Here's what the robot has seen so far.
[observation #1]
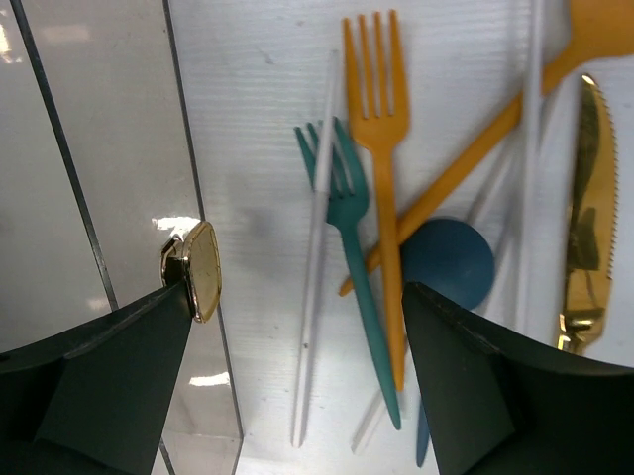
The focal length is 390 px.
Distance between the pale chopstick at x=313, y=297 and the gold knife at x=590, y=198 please They're about 125 millimetres apart.
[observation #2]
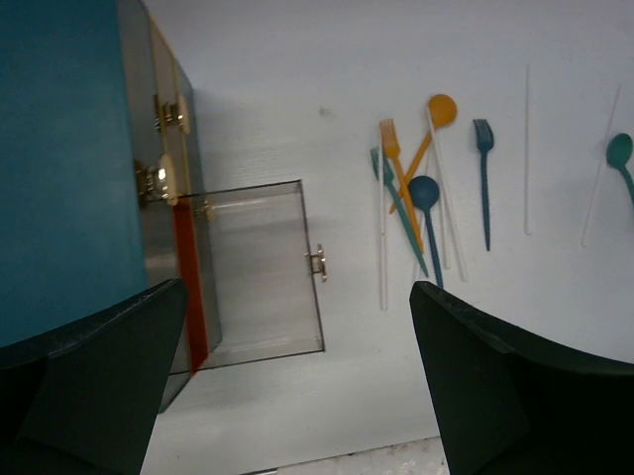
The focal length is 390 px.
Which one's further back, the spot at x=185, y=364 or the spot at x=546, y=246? Farther: the spot at x=546, y=246
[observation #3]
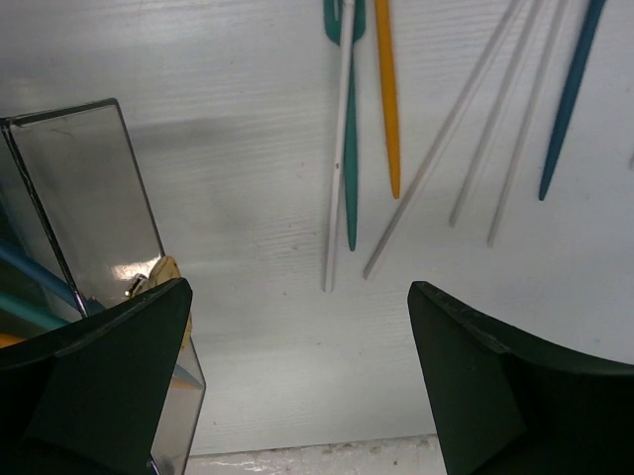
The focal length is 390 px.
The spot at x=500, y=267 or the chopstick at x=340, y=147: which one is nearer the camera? The chopstick at x=340, y=147 is in front.
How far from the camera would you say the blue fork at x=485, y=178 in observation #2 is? That's 511 millimetres.
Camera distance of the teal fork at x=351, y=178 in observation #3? Approximately 248 millimetres.
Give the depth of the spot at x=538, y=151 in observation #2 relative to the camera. The camera is 519 millimetres from the spot at x=538, y=151 in observation #2.
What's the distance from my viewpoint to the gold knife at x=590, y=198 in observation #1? The depth is 150 millimetres.
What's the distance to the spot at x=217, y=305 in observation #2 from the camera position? It's 485 millimetres away.
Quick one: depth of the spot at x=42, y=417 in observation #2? 71 millimetres, roughly.
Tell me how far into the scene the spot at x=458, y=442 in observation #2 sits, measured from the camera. It's about 103 millimetres away.
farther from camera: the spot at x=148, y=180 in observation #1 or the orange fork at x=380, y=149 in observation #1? The spot at x=148, y=180 in observation #1 is the farther one.
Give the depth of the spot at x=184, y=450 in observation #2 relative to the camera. Depth: 476 millimetres.
